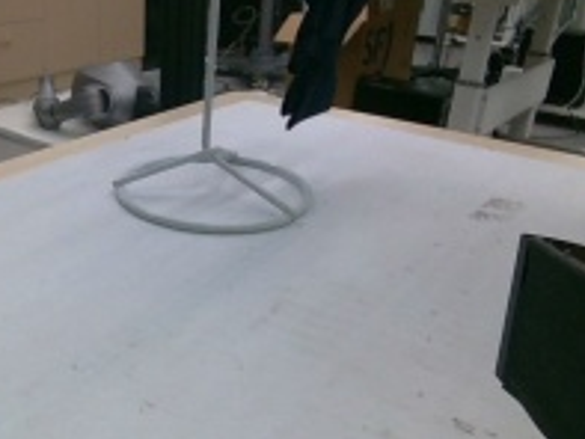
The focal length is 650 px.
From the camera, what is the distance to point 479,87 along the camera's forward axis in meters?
2.171

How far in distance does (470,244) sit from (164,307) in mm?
203

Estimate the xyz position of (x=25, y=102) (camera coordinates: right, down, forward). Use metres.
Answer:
(-1.248, -0.555, 2.859)

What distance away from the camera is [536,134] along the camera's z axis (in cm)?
297.3

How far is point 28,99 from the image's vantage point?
2914 millimetres

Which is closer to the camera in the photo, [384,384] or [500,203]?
[384,384]

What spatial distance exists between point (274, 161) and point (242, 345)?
0.258 m

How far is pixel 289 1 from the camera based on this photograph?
3.714m

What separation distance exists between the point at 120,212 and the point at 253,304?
13.4 centimetres

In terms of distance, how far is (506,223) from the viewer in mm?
460

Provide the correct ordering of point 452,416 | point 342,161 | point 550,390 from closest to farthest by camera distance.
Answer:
point 550,390
point 452,416
point 342,161

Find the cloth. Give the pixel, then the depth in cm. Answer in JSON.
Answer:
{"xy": [328, 10], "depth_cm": 43.5}

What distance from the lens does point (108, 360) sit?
0.270m

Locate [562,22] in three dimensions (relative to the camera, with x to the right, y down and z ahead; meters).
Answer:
(1.169, -0.877, 3.171)

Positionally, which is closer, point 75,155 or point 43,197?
point 43,197

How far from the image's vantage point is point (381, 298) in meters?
0.349

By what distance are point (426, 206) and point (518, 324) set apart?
379 millimetres

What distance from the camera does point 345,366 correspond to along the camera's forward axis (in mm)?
291
